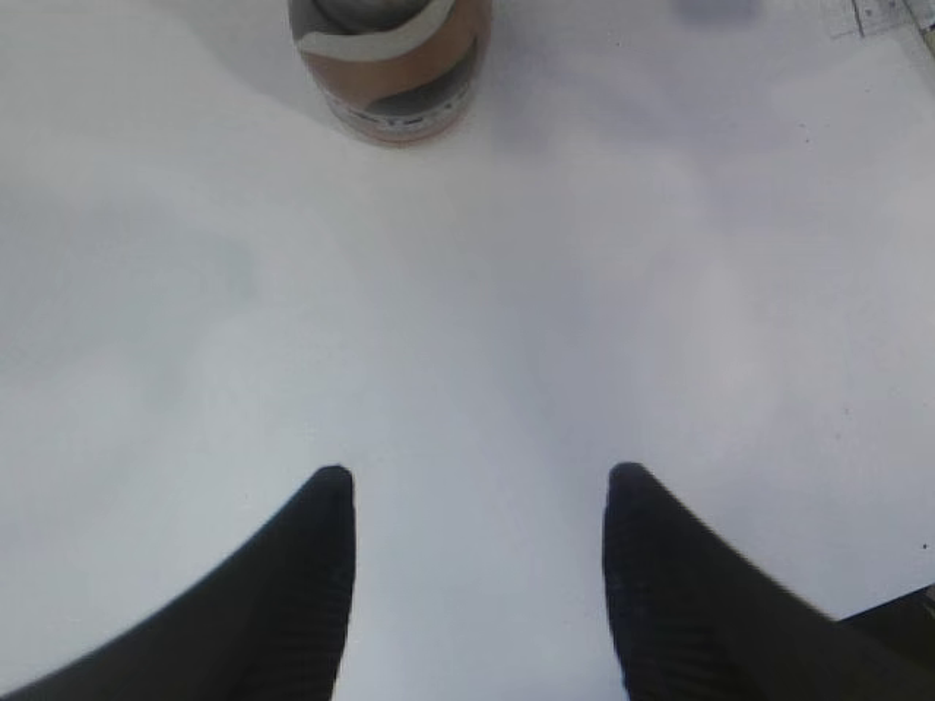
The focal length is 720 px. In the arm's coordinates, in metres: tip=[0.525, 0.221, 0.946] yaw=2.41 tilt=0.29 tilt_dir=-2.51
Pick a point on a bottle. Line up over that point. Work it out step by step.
Bottle: at (395, 64)
Where the gripper would land: (449, 368)
Offset right in the image ≈ -0.018 m
Offset up in the image ≈ 0.094 m
Image right, in the arm's axes = (cos(yaw), sin(yaw)) = (cos(2.41), sin(2.41)) = (-0.744, 0.668)
Image up, in the arm's axes = (-sin(yaw), cos(yaw)) = (-0.668, -0.744)
Move = offset right × image right + offset up × image up = -0.018 × (-0.744, 0.668) + 0.094 × (-0.668, -0.744) = (-0.049, -0.082) m
Target = tip + move = (0.525, 0.221) + (-0.049, -0.082) = (0.476, 0.139) m
Distance to move = √((-0.049)² + (-0.082)²) = 0.096 m
Already lined up (within 0.02 m)? 0.096 ≥ 0.02, so no
